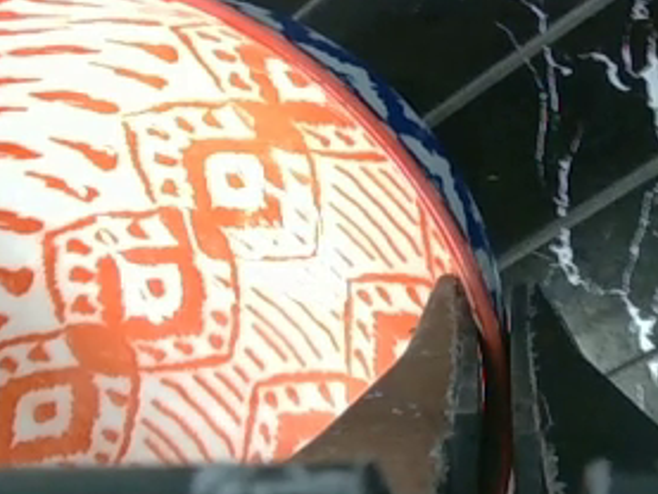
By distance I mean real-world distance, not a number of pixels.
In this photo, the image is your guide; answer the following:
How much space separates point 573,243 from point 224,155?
0.246ft

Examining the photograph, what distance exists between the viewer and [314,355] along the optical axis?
0.173 metres

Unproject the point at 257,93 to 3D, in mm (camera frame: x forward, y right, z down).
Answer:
(156, -11, -25)

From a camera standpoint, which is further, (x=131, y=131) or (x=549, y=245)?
(x=549, y=245)

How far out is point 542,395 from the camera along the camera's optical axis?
0.093 meters

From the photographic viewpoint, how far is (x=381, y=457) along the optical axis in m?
0.081

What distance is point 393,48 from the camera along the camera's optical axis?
19.7 centimetres

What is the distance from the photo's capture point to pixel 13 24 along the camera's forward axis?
0.153 m

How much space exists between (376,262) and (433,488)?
0.293 feet

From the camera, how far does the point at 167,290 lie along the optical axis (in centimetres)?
18.3

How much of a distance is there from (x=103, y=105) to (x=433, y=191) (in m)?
0.073

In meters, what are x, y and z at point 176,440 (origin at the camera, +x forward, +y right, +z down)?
(0.184, -0.027, 0.036)

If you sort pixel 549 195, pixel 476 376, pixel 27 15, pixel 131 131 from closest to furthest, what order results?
pixel 476 376 → pixel 27 15 → pixel 131 131 → pixel 549 195

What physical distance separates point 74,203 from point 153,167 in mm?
17

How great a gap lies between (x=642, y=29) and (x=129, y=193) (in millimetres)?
101

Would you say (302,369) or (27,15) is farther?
(302,369)

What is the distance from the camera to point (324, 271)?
16.8 centimetres

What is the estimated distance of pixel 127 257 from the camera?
18.3 cm

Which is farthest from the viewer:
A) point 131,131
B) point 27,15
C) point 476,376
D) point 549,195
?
point 549,195

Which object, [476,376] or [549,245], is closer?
[476,376]

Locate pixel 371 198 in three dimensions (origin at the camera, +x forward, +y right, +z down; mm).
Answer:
(156, 7, -8)

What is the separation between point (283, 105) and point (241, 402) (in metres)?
0.058

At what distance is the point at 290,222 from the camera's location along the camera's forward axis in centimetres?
16.9
